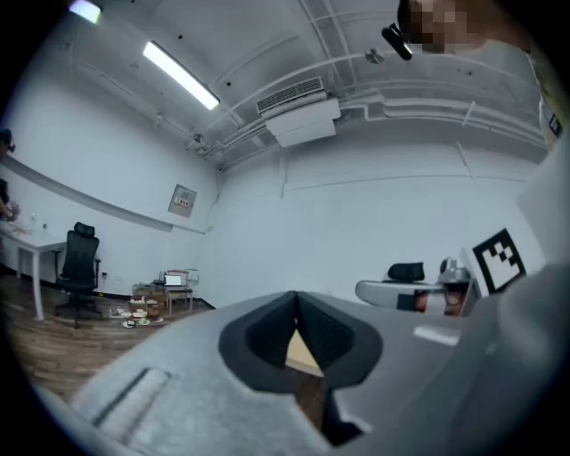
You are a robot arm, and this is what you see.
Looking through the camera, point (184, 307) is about 181.5 centimeters away.
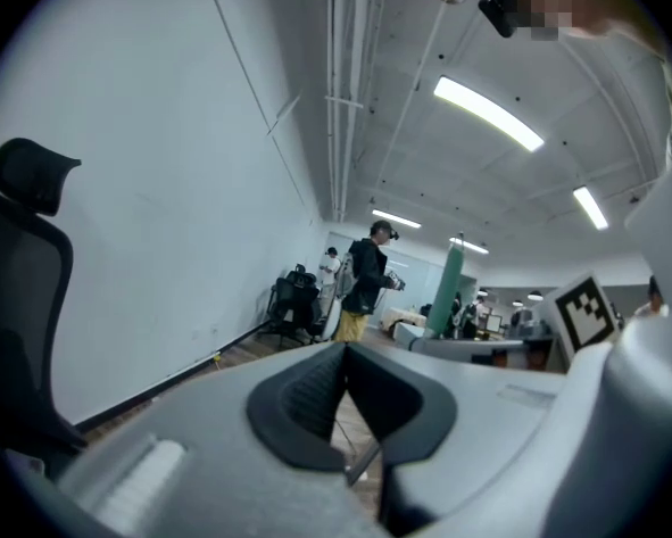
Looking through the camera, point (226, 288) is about 141.5 centimeters away.
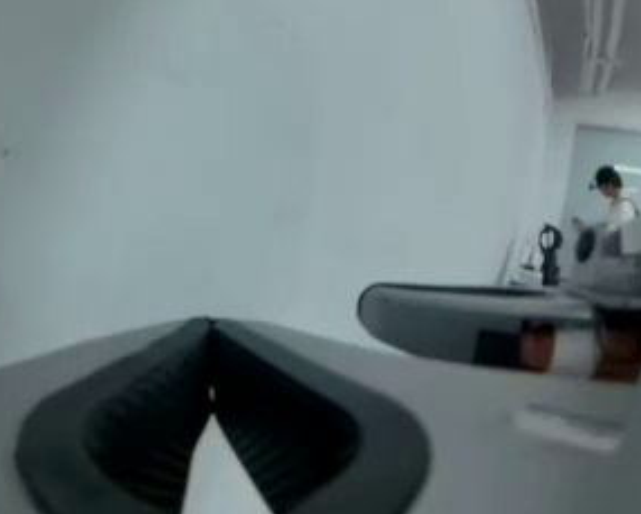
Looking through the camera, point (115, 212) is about 20.7 centimeters away.
